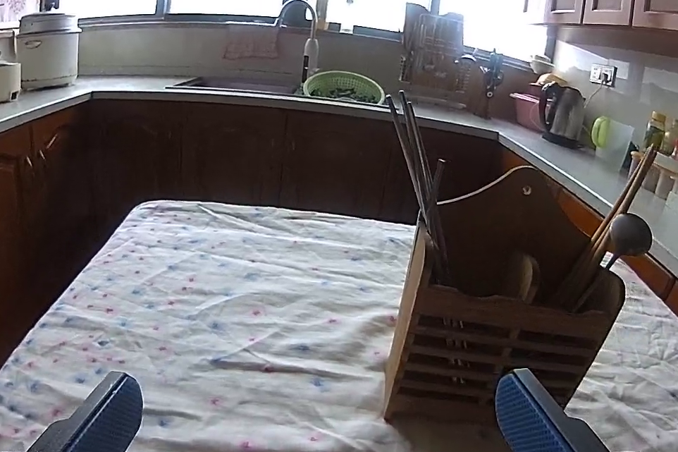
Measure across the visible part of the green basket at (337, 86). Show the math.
Actual size: about 29.5 cm
Opposite edges: (306, 81), (383, 90)
Size in the image = sqrt((383 - 306)^2 + (90 - 81)^2) = 78 px
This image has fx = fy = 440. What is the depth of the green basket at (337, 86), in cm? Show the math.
Distance from the camera = focal length * actual size / size in the image = 440 * 29.5 / 78 = 166.4 cm
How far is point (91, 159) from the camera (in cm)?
142.4
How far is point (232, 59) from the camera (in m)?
1.78
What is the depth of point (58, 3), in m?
1.78
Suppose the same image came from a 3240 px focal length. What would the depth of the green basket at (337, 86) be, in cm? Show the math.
Distance from the camera = focal length * actual size / size in the image = 3240 * 29.5 / 78 = 1225.4 cm
